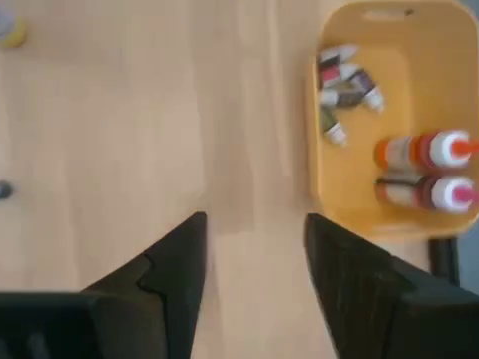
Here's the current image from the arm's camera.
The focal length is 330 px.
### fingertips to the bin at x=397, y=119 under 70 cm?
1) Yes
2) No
1

